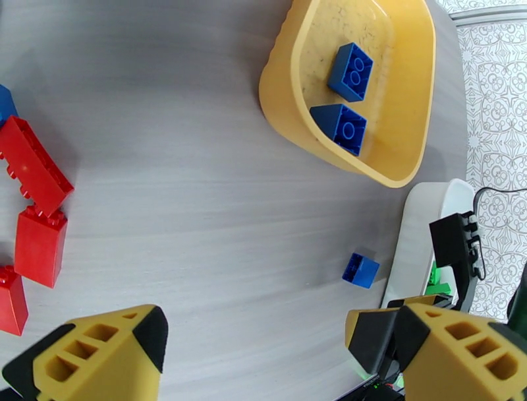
[request] Without any mirroring error, which side of the gripper does the square blue brick near column 361, row 270 show up on in the camera image, left or right?
[reply] right
[request] To keep clear of the square blue brick near column 361, row 270, which way should the gripper head, right or left, from the camera's view?
[reply] left
[request] A person stands in front of the camera, facing it. Which of their hands, right or left, is nearer to the yellow bin near column 394, row 31?
[reply] left
[request] If someone viewed this photo upside down, would the square blue brick near column 361, row 270 look higher than the small blue brick near column 348, row 80 to them?
[reply] yes
